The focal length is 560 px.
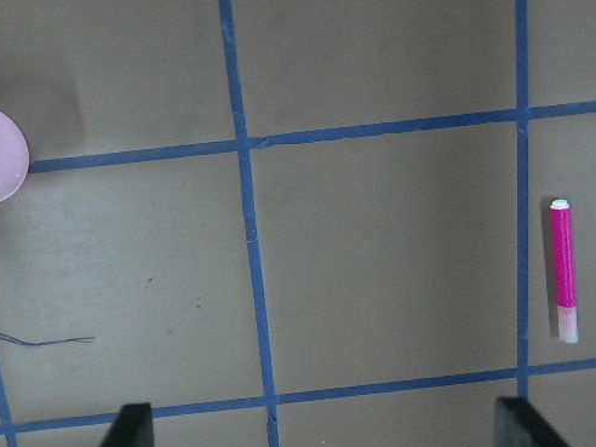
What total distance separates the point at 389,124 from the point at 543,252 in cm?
18.3

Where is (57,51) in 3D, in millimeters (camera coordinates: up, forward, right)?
(139, 443, -194)

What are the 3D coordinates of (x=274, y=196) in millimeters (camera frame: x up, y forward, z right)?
(23, 481, -20)

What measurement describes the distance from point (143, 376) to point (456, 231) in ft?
1.020

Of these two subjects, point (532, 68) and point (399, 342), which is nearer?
point (532, 68)

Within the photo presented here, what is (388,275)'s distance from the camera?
19.84 inches

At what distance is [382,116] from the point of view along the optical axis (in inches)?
18.50

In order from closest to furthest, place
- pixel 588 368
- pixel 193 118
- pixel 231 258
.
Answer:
pixel 193 118, pixel 231 258, pixel 588 368

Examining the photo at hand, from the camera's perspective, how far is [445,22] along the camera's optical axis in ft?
1.491

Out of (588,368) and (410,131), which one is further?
(588,368)

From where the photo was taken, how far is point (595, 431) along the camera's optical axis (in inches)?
21.83

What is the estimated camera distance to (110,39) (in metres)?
0.443

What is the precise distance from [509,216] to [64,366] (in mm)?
421

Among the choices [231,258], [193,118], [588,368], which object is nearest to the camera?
[193,118]

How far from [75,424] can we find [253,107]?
1.106 feet

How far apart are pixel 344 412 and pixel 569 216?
0.270 meters

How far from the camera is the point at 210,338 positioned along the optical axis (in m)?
0.509

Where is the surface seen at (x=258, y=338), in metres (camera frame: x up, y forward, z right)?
(-0.104, 0.511, -0.036)

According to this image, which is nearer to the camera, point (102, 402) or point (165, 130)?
point (165, 130)

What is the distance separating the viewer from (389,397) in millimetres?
533

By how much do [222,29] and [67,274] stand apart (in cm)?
24.9

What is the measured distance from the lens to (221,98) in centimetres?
45.9

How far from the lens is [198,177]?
1.554 ft
